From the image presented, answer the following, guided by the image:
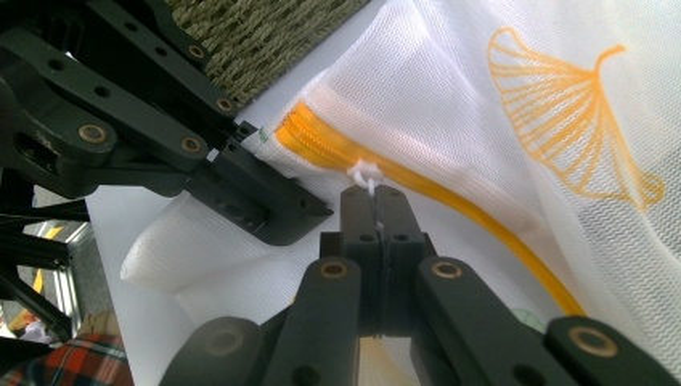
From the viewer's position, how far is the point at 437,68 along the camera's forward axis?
0.439 ft

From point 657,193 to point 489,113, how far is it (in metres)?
0.057

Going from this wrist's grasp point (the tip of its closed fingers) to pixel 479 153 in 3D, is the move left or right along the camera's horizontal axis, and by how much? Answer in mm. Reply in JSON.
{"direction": "right", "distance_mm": 43}

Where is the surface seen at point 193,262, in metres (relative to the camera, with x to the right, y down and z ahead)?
(-0.070, 0.034, 0.167)

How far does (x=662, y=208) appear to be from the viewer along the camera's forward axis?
10.1 centimetres

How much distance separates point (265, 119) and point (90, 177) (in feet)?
0.404

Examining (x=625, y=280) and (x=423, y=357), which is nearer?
(x=423, y=357)

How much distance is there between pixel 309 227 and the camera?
0.502ft

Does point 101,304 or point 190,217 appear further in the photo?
point 101,304

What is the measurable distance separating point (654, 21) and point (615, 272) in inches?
4.99

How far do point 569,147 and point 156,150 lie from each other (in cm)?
13.7

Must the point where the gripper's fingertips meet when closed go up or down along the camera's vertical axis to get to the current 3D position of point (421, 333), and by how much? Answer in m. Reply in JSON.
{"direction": "down", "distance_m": 0.023}

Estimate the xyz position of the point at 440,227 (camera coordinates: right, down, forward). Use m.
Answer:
(0.040, 0.014, 0.140)

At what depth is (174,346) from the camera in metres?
0.187

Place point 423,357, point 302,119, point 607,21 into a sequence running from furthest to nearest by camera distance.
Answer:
point 607,21, point 302,119, point 423,357

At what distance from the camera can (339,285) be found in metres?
0.066

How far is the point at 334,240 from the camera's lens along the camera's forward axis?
0.092 meters

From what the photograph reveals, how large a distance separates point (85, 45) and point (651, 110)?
209 millimetres

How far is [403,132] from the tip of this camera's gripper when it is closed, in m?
0.039

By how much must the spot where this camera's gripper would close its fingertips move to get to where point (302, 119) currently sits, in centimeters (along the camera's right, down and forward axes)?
(-2.2, -3.3, 1.5)

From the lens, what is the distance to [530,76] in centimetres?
13.3

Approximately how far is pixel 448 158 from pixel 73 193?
0.129 metres

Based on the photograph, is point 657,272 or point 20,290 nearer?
point 657,272

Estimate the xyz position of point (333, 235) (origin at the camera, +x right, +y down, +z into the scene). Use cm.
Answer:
(-0.2, 1.1, 9.3)

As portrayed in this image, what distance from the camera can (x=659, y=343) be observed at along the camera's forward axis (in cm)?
8.6

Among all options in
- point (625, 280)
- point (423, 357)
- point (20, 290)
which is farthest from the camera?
point (20, 290)

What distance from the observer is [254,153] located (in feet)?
0.426
